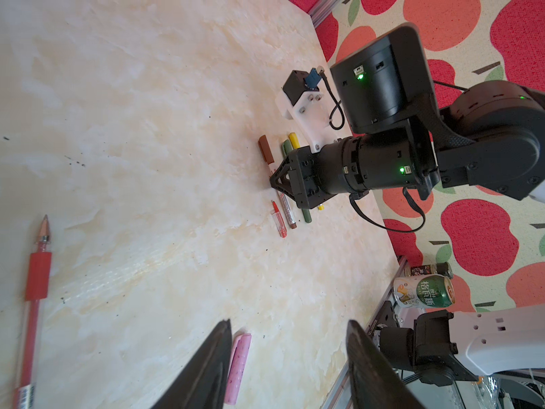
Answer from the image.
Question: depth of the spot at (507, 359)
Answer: ~27.7 cm.

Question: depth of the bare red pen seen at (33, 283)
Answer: ~16.8 cm.

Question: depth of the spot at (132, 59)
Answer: ~26.0 cm.

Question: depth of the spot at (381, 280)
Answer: ~51.6 cm.

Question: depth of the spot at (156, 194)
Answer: ~24.0 cm.

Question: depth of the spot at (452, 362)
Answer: ~32.1 cm.

